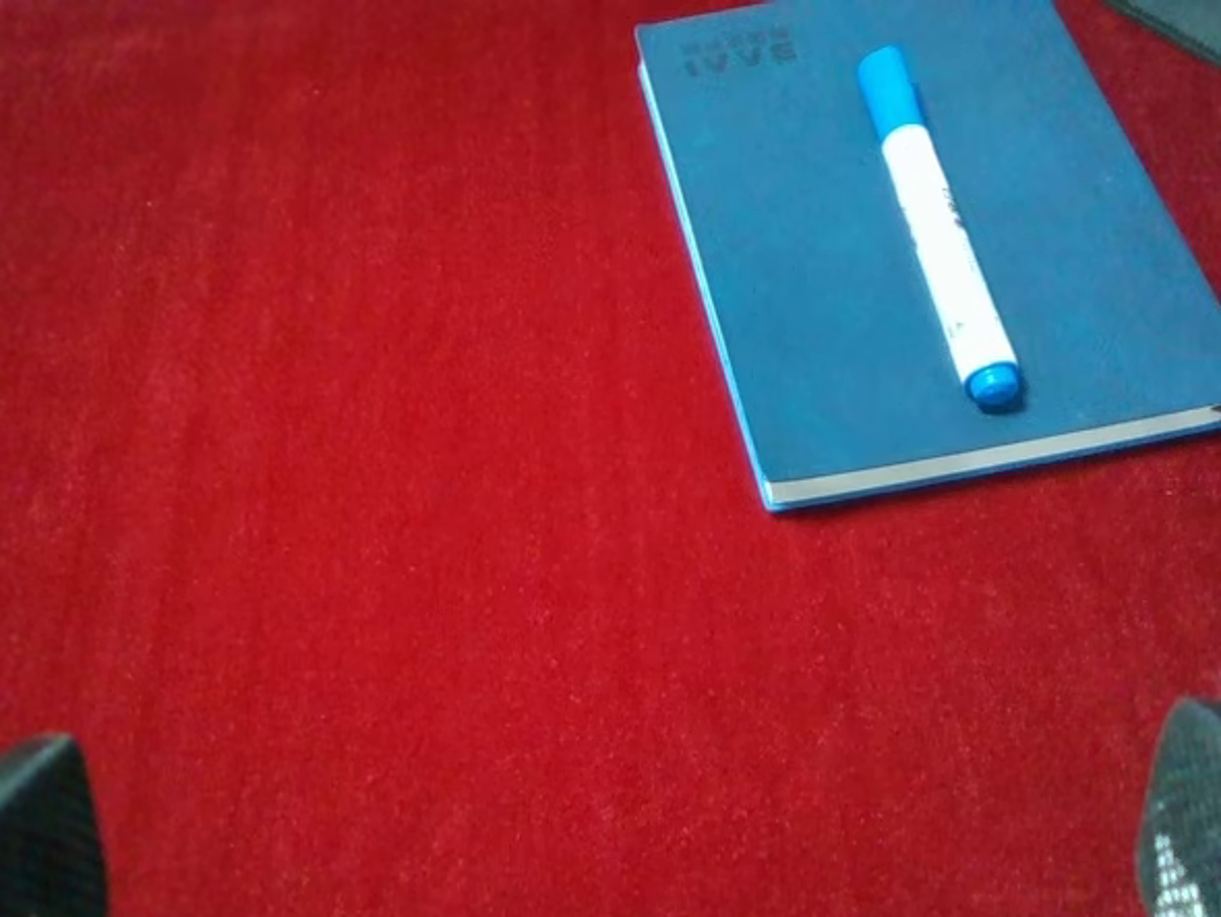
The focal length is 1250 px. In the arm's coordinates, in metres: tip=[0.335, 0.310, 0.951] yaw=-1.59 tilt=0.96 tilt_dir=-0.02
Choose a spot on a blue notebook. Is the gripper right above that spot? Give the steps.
Blue notebook: pixel (810, 334)
Spot straight below the gripper: below the image
Gap right in the image: about 0.076 m
Gap up in the image: about 0.216 m
Image right, in the arm's axes = (cos(yaw), sin(yaw)) = (cos(-1.59), sin(-1.59)) = (-0.019, -1.000)
Image up, in the arm's axes = (-sin(yaw), cos(yaw)) = (1.000, -0.019)
Move = gap right * image right + gap up * image up = 0.076 * (-0.019, -1.000) + 0.216 * (1.000, -0.019) = (0.215, -0.080) m
Goal = tip + move = (0.335, 0.310) + (0.215, -0.080) = (0.550, 0.230) m
Distance to move = sqrt(0.215^2 + (-0.080)^2) = 0.229 m
Lined up (within 0.02 m)? 0.229 >= 0.02, so no
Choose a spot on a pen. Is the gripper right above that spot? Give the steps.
Pen: pixel (936, 228)
Spot straight below the gripper: below the image
Gap right in the image: about 0.115 m
Gap up in the image: about 0.242 m
Image right, in the arm's axes = (cos(yaw), sin(yaw)) = (cos(-1.59), sin(-1.59)) = (-0.019, -1.000)
Image up, in the arm's axes = (-sin(yaw), cos(yaw)) = (1.000, -0.019)
Move = gap right * image right + gap up * image up = 0.115 * (-0.019, -1.000) + 0.242 * (1.000, -0.019) = (0.240, -0.120) m
Goal = tip + move = (0.335, 0.310) + (0.240, -0.120) = (0.575, 0.190) m
Distance to move = sqrt(0.240^2 + (-0.120)^2) = 0.268 m
Lined up (within 0.02 m)? 0.268 >= 0.02, so no
